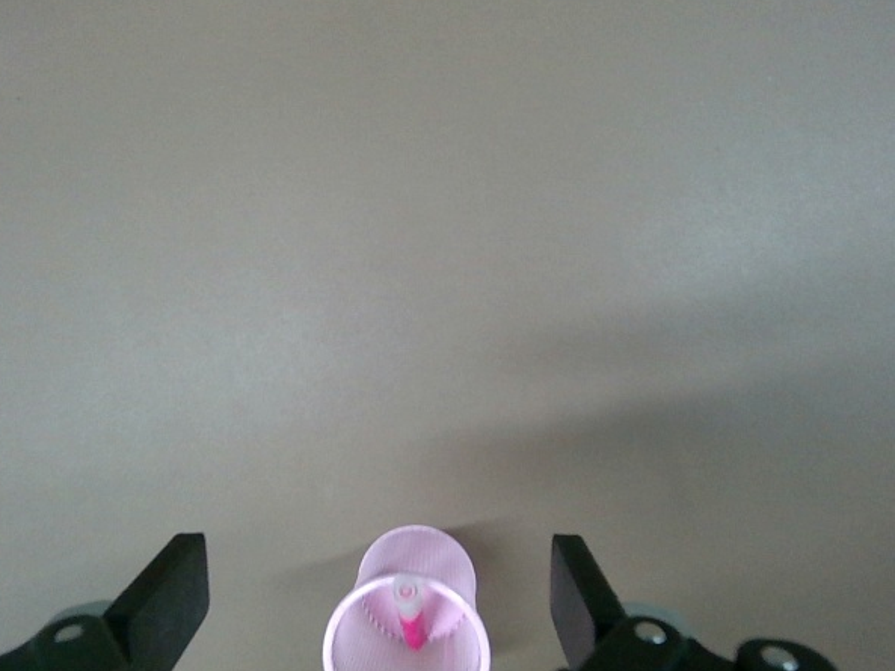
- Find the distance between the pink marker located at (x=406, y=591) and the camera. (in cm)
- The camera sees the pink marker located at (x=406, y=591) at a depth of 31.2 centimeters.
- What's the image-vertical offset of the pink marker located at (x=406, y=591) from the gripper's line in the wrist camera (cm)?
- Relative to where the jaws point in the wrist view, the pink marker located at (x=406, y=591) is 8.1 centimeters down.
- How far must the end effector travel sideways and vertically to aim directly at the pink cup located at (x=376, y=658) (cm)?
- To center the pink cup located at (x=376, y=658) on the tool axis, the gripper moves 1.6 centimeters left and 15.7 centimeters down.
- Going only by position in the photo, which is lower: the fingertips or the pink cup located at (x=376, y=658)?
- The pink cup located at (x=376, y=658) is lower in the photo.
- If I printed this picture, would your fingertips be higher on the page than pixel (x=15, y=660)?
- Yes.
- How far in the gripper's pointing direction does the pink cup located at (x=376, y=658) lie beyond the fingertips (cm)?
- Looking down the gripper's axis, the fingertips are behind the pink cup located at (x=376, y=658) by 19.9 centimeters.
